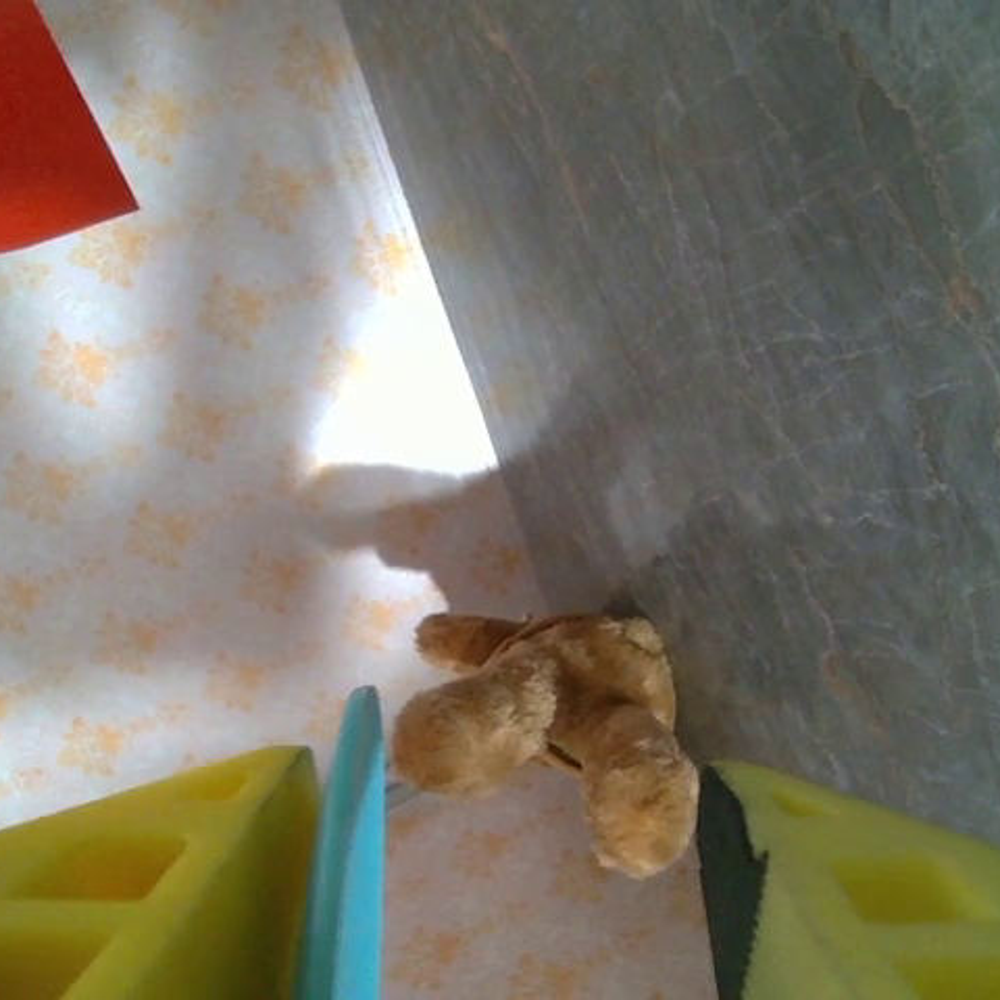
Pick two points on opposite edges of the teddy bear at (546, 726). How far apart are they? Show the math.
Real span ~ 14.8 cm
Opposite edges: (413, 696), (691, 760)
Apparent span = sqrt((691 - 413)**2 + (760 - 696)**2) = 285 px
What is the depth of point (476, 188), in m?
0.487
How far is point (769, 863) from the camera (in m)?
0.068
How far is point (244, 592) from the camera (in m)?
0.689
